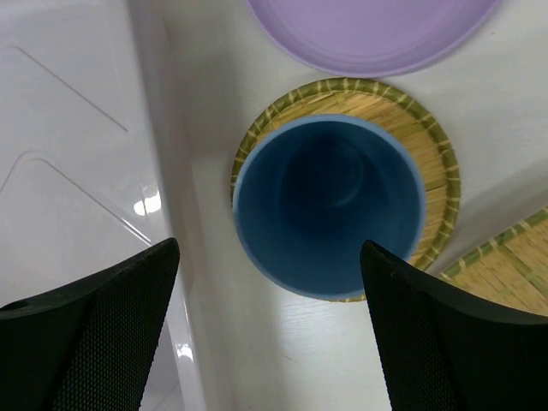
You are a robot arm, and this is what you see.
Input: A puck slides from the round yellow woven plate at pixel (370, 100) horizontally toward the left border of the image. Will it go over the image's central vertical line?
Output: yes
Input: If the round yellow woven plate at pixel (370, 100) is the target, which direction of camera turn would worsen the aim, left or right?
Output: left
